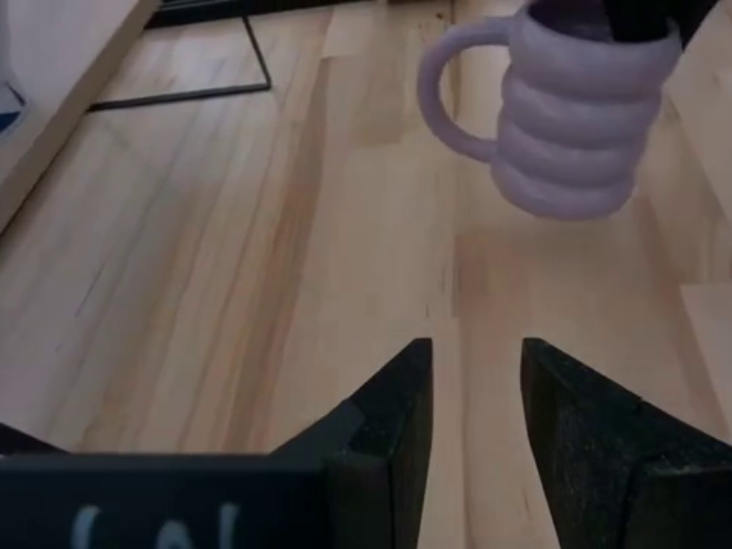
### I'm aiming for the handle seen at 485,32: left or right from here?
right

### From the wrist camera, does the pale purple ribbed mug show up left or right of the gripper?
right

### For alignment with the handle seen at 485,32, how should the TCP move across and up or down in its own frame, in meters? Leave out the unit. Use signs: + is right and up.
(0.012, 0.087)

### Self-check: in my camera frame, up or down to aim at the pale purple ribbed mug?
up

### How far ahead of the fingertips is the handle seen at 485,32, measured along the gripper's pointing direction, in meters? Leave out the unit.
0.176

